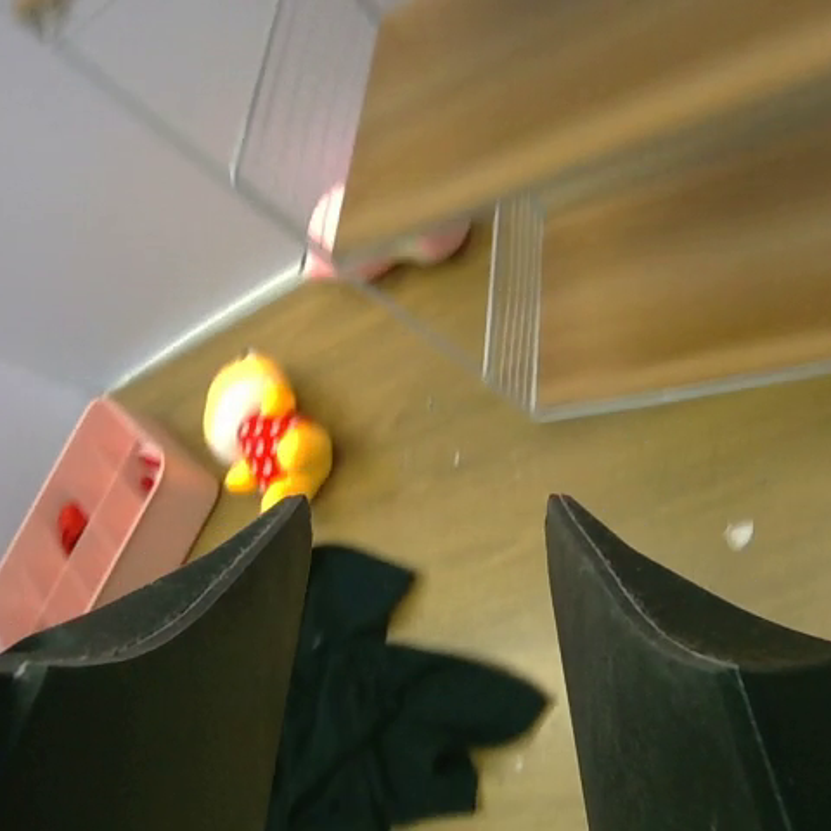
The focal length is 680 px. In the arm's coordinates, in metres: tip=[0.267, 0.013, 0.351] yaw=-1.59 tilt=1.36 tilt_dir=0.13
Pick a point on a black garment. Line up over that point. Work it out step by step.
Black garment: pixel (386, 719)
Going straight down, the gripper lands at: (777, 649)
Error right in the image: about -0.289 m
Error up in the image: about -0.031 m
Image right, in the arm's axes = (cos(yaw), sin(yaw)) = (cos(-1.59), sin(-1.59)) = (-0.019, -1.000)
Image up, in the arm's axes = (-sin(yaw), cos(yaw)) = (1.000, -0.019)
Move = error right * image right + error up * image up = -0.289 * (-0.019, -1.000) + (-0.031) * (1.000, -0.019) = (-0.026, 0.290) m
Target = tip + move = (0.267, 0.013) + (-0.026, 0.290) = (0.241, 0.303) m
Distance to move = sqrt((-0.026)^2 + 0.290^2) = 0.291 m
Already lined up (within 0.02 m)? 0.291 >= 0.02, so no
